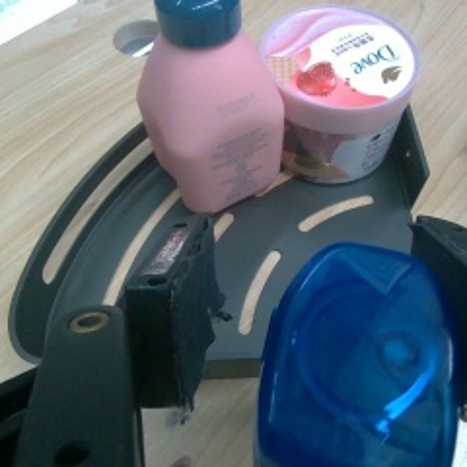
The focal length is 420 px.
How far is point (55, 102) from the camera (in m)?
0.325
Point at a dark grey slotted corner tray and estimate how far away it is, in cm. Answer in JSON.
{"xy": [263, 232], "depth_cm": 27.0}
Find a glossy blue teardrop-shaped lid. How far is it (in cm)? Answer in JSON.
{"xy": [359, 401], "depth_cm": 7.2}
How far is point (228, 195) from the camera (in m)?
0.259
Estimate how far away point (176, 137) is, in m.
0.210
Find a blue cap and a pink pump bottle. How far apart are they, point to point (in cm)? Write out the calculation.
Blue cap: pixel (197, 22), depth ≈ 17.8 cm
Pink pump bottle: pixel (209, 102), depth ≈ 20.0 cm
Offset in the image plane ≈ 2.7 cm
Depth offset = 20.0 - 17.8 = 2.2 cm
Straight-line distance = sqrt(offset in the image plane^2 + depth offset^2) = sqrt(2.7^2 + 2.2^2) = 3.5 cm
